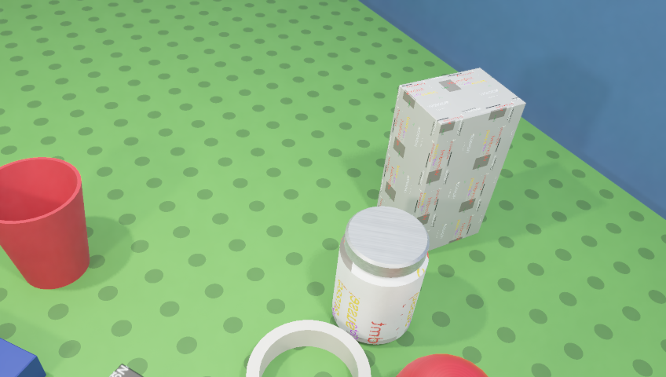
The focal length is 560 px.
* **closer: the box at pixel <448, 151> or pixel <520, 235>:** The box at pixel <448, 151>.
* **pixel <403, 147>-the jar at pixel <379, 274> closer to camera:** The jar at pixel <379, 274>.
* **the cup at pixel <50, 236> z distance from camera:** 0.44 metres.
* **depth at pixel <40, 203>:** 0.50 metres.
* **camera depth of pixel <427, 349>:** 0.48 metres.
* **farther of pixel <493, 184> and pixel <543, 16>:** Pixel <543, 16>.
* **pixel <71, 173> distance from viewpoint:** 0.47 metres.
